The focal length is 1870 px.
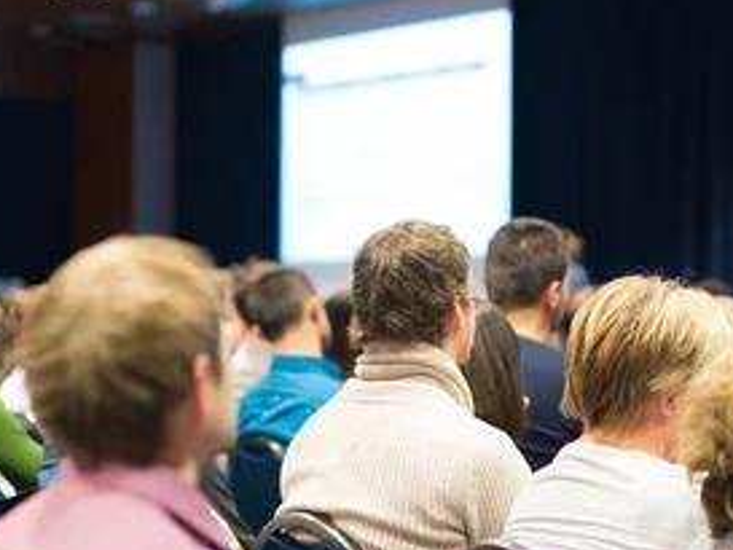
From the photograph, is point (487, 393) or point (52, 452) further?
point (52, 452)

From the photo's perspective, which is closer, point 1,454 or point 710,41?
point 1,454

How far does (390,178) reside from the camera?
43.8 feet

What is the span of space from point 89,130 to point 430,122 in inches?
194

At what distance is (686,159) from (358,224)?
293cm

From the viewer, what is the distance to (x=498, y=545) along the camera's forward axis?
2.56 meters

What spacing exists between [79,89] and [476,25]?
17.8 ft

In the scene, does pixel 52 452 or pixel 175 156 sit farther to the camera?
pixel 175 156

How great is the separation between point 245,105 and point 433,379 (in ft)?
40.7

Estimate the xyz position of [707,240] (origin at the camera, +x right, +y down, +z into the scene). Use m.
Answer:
(2.16, -0.22, 11.85)

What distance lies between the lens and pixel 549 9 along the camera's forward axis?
1269 cm

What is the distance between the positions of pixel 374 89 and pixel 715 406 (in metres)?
11.4

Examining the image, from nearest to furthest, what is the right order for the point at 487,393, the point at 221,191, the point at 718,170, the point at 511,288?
the point at 487,393, the point at 511,288, the point at 718,170, the point at 221,191

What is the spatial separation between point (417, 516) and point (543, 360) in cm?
165

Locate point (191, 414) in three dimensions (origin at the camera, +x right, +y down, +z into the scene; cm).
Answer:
(-15, 12, 164)

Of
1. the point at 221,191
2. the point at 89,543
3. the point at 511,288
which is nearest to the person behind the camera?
the point at 89,543

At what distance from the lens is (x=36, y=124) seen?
58.6 feet

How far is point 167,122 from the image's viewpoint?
16691 mm

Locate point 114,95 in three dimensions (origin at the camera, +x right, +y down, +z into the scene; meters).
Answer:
(-2.25, -1.60, 16.81)

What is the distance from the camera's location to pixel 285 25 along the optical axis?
584 inches

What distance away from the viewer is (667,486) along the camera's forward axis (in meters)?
2.66

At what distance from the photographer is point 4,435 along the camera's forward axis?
182 inches

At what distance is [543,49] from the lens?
12714 millimetres
